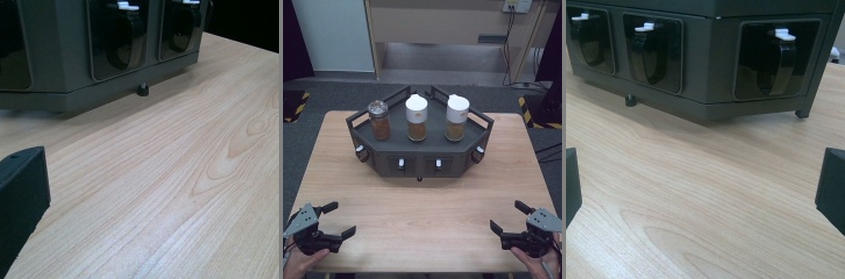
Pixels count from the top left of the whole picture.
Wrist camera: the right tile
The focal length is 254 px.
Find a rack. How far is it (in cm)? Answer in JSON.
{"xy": [703, 52], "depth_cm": 25.1}
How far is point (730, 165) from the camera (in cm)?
25.8
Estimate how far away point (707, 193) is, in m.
0.230
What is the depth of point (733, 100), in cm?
28.3
